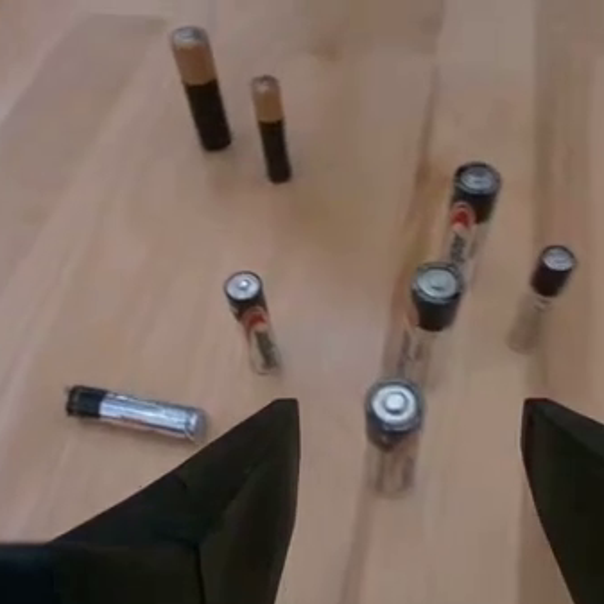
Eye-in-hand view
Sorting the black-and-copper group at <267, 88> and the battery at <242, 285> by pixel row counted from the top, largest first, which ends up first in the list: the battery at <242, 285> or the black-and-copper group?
The battery.
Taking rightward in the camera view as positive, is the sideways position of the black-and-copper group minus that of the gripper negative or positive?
Negative.
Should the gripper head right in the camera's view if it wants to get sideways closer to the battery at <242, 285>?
No.
